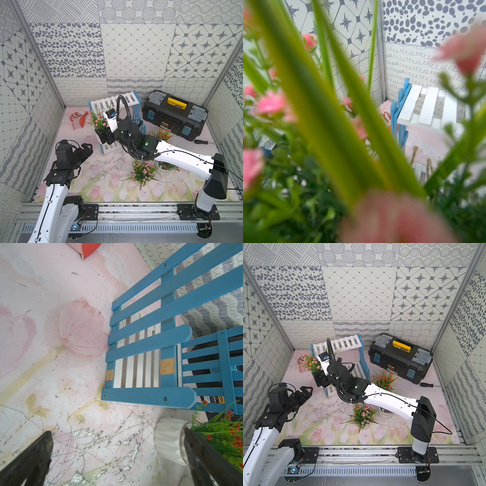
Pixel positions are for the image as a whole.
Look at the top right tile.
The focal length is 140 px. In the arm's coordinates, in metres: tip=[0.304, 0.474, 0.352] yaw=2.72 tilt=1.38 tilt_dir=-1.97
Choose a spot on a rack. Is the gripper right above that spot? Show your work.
Rack: at (427, 107)
Spot straight below the gripper: (376, 223)
Offset right in the picture ≈ 0.092 m
Offset up in the picture ≈ 0.145 m
Picture right, in the arm's axes = (cos(yaw), sin(yaw)) = (cos(2.72), sin(2.72)) = (-0.912, 0.409)
Picture up, in the arm's axes = (-sin(yaw), cos(yaw)) = (-0.409, -0.912)
Move = offset right · picture right + offset up · picture up = 0.092 · (-0.912, 0.409) + 0.145 · (-0.409, -0.912) = (-0.143, -0.095) m
Goal = tip + move = (0.304, 0.474) + (-0.143, -0.095) = (0.161, 0.379) m
Length of the move = √((-0.143)² + (-0.095)²) = 0.172 m
Lined up (within 0.02 m)? 0.172 ≥ 0.02, so no
